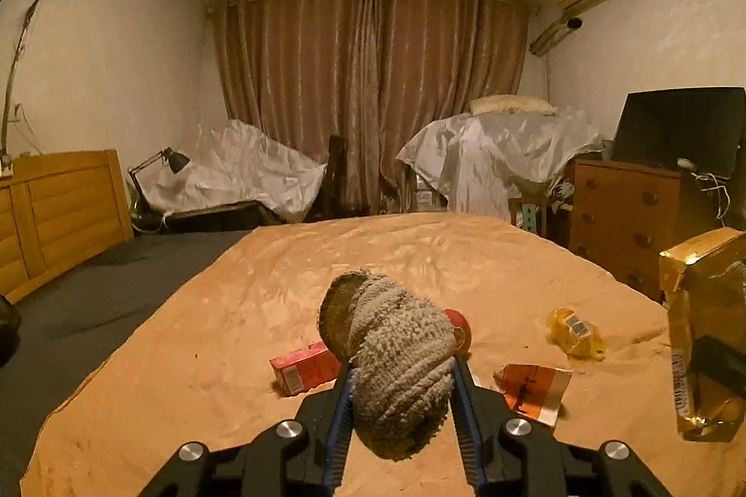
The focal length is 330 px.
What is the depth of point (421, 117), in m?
2.406
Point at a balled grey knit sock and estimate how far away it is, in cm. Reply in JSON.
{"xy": [391, 362], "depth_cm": 10.1}
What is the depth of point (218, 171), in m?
1.805
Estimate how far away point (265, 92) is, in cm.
212.0
